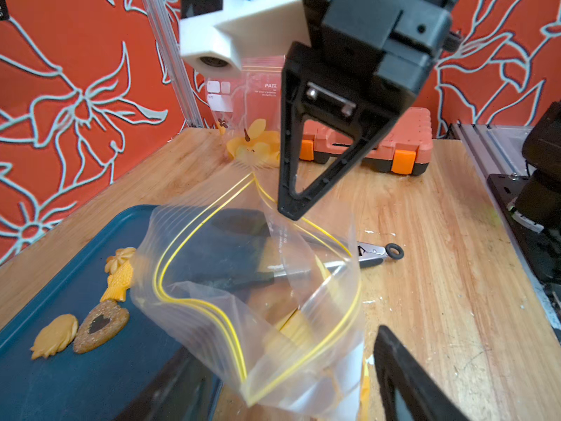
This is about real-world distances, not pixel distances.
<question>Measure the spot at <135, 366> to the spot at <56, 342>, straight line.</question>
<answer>approx. 0.090 m</answer>
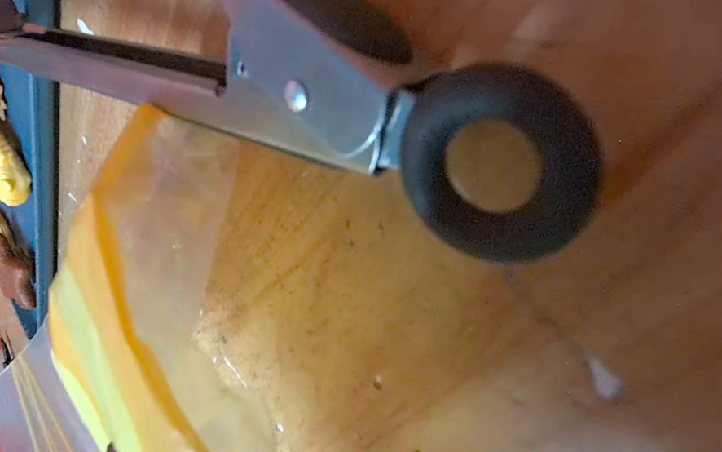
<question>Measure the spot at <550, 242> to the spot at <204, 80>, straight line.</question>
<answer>approx. 0.065 m</answer>
